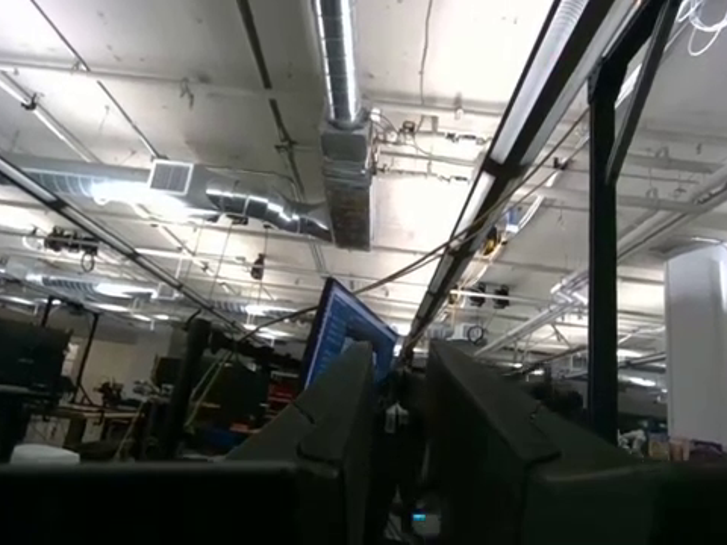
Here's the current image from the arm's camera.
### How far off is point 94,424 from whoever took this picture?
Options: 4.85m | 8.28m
4.85m

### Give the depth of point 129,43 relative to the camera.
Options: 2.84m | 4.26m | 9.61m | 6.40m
2.84m

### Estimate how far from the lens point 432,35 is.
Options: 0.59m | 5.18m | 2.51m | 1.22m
2.51m

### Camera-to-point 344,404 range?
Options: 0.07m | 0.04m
0.07m

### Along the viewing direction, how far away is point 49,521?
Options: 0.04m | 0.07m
0.04m

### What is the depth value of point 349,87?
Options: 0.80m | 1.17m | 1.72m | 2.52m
2.52m

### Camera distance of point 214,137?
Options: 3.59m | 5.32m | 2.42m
3.59m

